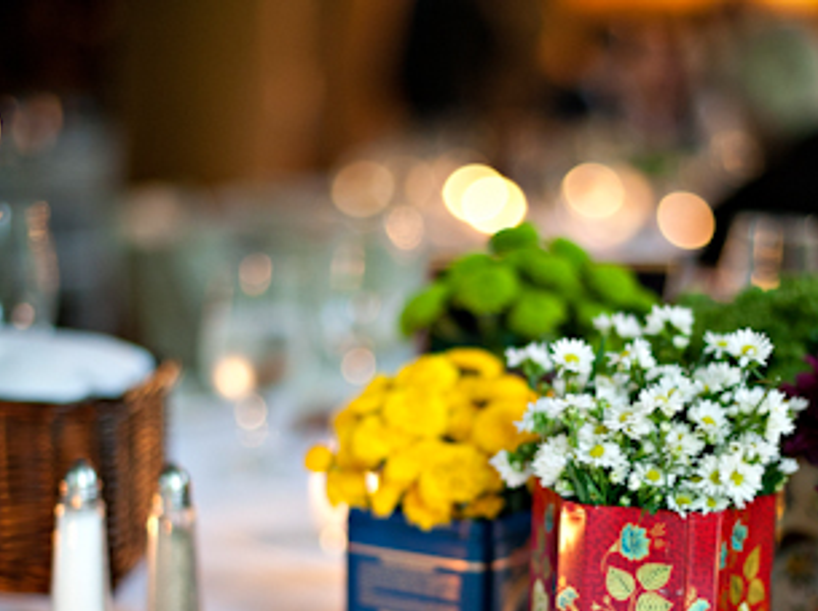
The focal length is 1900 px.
Measured across, the white daisy bouquet at [653, 416] comes to 5 inches.
In this image, the depth of the yellow flower arrangement at [427, 440] is roughly 37 inches.
